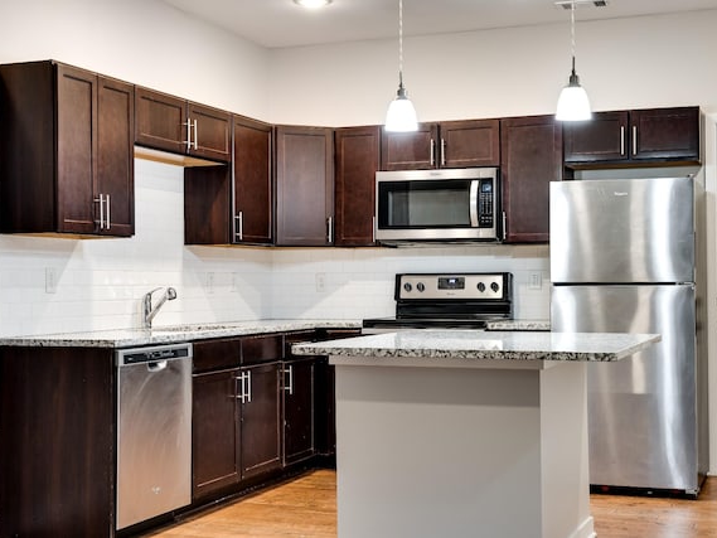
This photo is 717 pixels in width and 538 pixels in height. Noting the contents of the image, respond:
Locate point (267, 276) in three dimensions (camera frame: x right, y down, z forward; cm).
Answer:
(-61, 5, 684)

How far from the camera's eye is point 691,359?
17.6ft

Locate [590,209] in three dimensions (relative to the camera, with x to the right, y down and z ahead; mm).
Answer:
(1253, -320, 5480)

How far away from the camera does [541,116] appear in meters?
5.88

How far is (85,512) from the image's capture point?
4.31 metres

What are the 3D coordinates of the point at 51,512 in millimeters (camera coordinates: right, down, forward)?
(-1312, 1038, 4366)

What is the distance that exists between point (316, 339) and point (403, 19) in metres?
1.99

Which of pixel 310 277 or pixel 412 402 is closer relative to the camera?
pixel 412 402

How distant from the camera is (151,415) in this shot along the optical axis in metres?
4.53

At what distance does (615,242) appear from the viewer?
5423 millimetres

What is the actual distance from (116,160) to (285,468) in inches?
80.1

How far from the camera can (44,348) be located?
173 inches

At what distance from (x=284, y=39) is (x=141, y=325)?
2238mm

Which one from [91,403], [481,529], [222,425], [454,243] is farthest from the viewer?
[454,243]

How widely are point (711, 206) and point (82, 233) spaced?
3519 mm

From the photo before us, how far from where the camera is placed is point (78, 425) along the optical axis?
433 cm

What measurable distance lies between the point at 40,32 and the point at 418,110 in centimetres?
255

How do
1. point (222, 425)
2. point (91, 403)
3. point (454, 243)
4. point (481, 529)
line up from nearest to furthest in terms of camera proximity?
1. point (481, 529)
2. point (91, 403)
3. point (222, 425)
4. point (454, 243)

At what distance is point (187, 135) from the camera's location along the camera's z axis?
5.31m

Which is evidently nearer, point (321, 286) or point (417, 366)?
point (417, 366)

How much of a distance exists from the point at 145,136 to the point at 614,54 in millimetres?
2842

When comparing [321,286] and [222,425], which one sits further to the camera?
[321,286]

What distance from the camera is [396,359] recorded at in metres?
3.72
